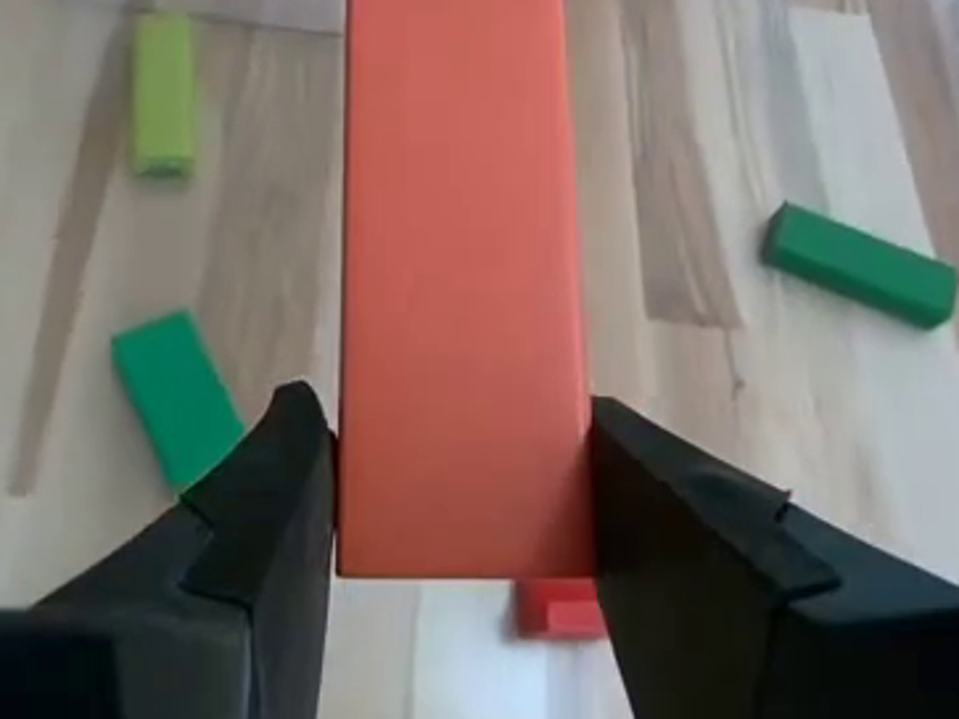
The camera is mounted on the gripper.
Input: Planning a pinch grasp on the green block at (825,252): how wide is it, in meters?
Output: About 0.027m
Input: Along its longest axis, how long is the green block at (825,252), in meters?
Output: About 0.078m
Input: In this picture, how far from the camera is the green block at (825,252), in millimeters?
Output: About 345mm
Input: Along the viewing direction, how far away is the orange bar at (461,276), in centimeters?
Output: About 10.2cm
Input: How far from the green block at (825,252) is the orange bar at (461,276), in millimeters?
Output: About 298mm
